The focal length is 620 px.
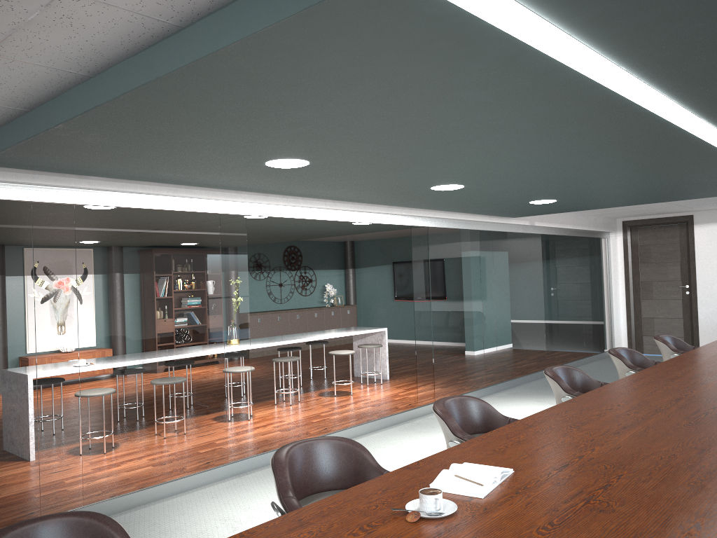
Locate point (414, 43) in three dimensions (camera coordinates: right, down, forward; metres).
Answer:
(0.16, -0.64, 1.76)

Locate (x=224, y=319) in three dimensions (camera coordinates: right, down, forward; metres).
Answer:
(-0.96, 0.36, 4.45)

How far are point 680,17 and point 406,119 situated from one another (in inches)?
45.7

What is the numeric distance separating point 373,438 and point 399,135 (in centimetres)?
319

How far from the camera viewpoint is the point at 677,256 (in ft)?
31.1

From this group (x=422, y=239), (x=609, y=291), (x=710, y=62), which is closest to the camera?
(x=710, y=62)

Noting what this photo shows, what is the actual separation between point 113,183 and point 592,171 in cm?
310

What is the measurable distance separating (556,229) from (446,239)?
266 centimetres

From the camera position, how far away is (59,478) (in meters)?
3.56

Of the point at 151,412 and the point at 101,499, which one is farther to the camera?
the point at 151,412

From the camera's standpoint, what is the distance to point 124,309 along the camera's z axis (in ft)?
12.7

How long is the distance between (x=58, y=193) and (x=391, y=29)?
2670 mm

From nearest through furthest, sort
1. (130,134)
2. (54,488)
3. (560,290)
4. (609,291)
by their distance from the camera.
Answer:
(130,134) < (54,488) < (560,290) < (609,291)

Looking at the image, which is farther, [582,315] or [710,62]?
[582,315]

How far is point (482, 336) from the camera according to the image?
7.03 metres

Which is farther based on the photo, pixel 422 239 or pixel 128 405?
pixel 422 239

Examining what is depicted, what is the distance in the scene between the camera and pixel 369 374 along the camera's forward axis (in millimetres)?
7963

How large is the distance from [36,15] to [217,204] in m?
2.59

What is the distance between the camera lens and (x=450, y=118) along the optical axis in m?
2.63

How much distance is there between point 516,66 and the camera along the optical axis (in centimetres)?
200

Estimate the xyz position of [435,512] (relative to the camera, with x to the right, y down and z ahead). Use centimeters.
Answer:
(21, 67, 172)

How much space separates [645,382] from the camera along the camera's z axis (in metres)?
3.62

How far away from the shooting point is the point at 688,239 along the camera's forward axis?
9339 millimetres
